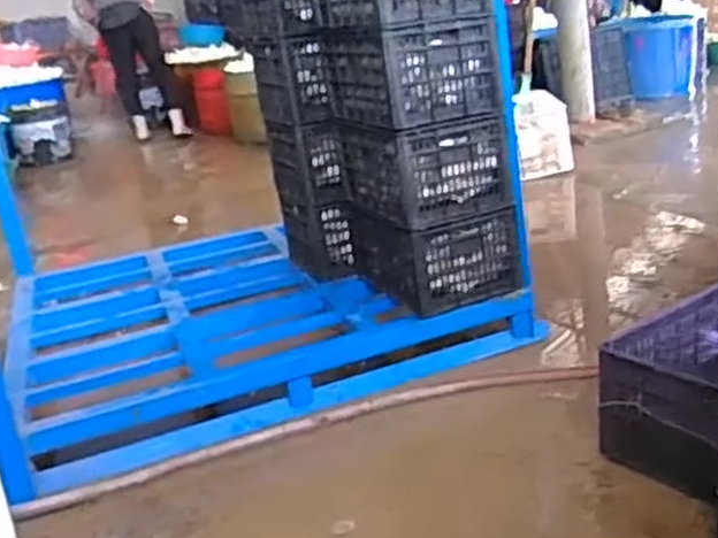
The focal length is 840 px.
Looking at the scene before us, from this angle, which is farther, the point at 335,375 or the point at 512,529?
the point at 335,375

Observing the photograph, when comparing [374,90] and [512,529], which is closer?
[512,529]

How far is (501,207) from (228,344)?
724 mm

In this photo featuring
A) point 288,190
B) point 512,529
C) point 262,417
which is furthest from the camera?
point 288,190

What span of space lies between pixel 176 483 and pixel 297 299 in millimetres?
621

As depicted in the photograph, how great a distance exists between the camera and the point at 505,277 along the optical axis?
6.576ft

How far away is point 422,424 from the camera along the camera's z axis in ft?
5.93

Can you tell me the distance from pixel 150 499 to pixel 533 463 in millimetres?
798

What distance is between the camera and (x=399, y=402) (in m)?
1.83

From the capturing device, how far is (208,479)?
6.094ft

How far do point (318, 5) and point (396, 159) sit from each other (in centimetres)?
47.3

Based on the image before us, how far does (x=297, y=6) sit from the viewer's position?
2142 mm

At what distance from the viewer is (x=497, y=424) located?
1786mm

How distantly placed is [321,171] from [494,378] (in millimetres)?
770

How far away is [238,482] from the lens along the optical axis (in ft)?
6.09

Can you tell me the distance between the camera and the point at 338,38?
2.05 meters

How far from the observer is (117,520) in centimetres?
182.5

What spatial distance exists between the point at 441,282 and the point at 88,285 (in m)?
1.22

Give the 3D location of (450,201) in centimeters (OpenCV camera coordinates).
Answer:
(21.3, -15.5, 193.3)

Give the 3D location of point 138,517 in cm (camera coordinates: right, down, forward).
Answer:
(-44.1, 51.0, 182.8)

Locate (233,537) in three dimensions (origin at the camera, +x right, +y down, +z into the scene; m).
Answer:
(-0.236, 0.519, 1.698)

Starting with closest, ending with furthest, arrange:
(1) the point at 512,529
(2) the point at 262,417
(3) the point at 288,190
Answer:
1. (1) the point at 512,529
2. (2) the point at 262,417
3. (3) the point at 288,190
